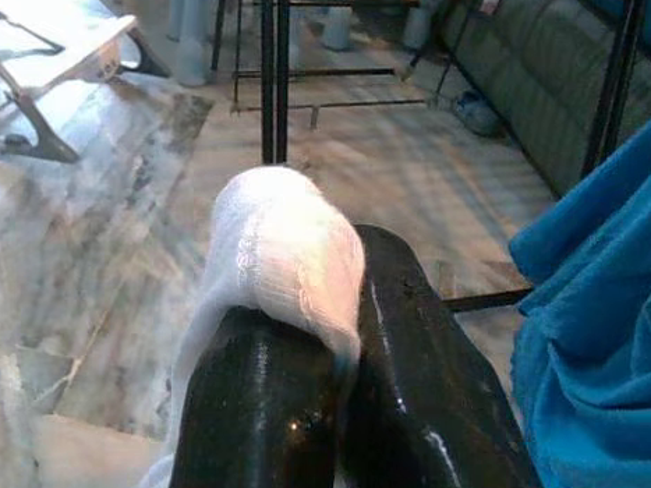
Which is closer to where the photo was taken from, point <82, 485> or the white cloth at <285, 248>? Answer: white cloth at <285, 248>
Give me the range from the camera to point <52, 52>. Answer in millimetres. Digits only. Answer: 1377
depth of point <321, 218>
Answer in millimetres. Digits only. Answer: 71
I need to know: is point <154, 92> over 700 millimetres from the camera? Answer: Yep
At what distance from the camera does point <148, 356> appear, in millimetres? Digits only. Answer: 899
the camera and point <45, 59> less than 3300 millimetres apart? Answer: Yep
